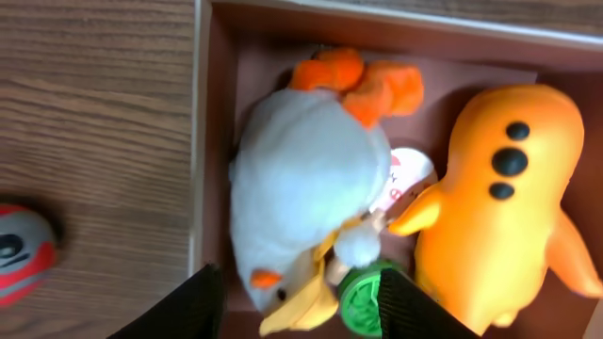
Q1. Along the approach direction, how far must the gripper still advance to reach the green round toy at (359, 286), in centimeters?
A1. Projected onto the approach axis, the distance from the fingertips to the green round toy at (359, 286) comes to 7.3 cm.

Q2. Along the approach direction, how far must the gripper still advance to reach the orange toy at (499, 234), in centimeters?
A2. Projected onto the approach axis, the distance from the fingertips to the orange toy at (499, 234) comes to 5.2 cm.

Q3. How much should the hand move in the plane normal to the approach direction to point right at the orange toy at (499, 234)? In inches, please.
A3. To center the orange toy at (499, 234) on the tool axis, the gripper moves 3.9 in right and 0.9 in down.

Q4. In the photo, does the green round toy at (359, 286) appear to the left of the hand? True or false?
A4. false

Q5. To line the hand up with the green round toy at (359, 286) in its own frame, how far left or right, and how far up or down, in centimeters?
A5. To center the green round toy at (359, 286) on the tool axis, the gripper moves 3.7 cm right and 8.2 cm down.

